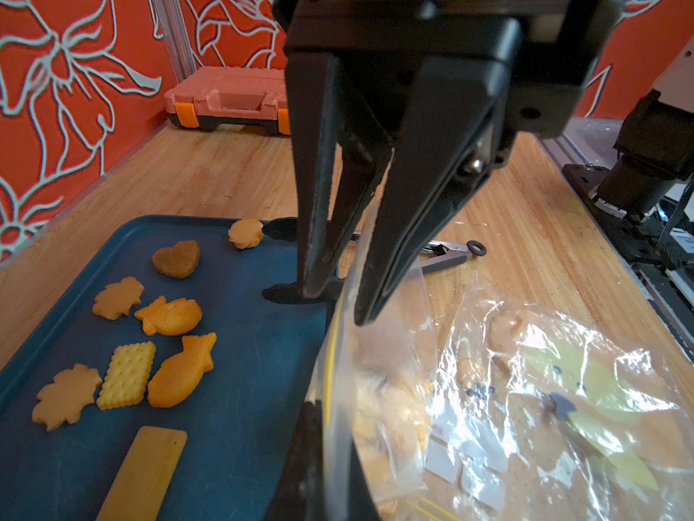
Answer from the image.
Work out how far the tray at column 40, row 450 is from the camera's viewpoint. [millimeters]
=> about 198 mm
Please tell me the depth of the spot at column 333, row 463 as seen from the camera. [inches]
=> about 2.8 in
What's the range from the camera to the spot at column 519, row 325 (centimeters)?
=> about 30.1 cm
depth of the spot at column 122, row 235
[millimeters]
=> about 339 mm
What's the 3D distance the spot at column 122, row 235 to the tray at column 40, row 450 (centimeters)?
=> about 21.8 cm
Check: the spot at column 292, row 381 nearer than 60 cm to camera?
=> yes
